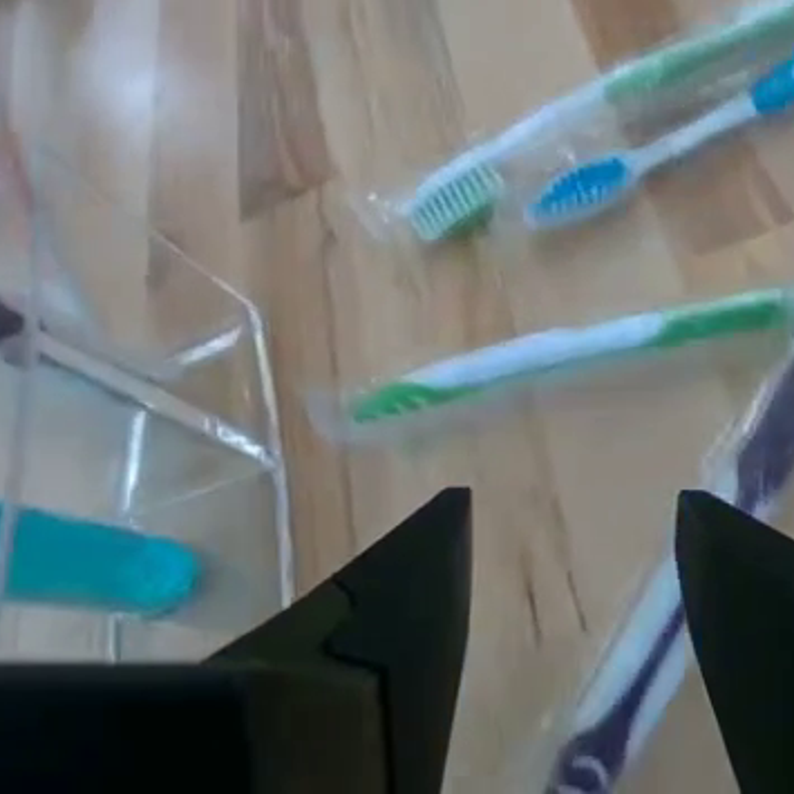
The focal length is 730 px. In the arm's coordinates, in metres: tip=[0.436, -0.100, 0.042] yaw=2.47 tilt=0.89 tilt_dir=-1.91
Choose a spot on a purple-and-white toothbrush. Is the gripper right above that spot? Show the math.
Purple-and-white toothbrush: at (788, 426)
Going straight down, the gripper lands at: (648, 583)
Gap right in the picture ≈ 0.032 m
Gap up in the picture ≈ 0.024 m
Picture right, in the arm's axes = (cos(yaw), sin(yaw)) = (cos(2.47), sin(2.47)) = (-0.783, 0.622)
Picture up, in the arm's axes = (-sin(yaw), cos(yaw)) = (-0.622, -0.783)
Move = gap right × picture right + gap up × picture up = 0.032 × (-0.783, 0.622) + 0.024 × (-0.622, -0.783) = (-0.040, 0.001) m
Target = tip + move = (0.436, -0.100) + (-0.040, 0.001) = (0.396, -0.099) m
Length of the move = √((-0.040)² + 0.001²) = 0.040 m
Lined up (within 0.02 m)? 0.040 ≥ 0.02, so no
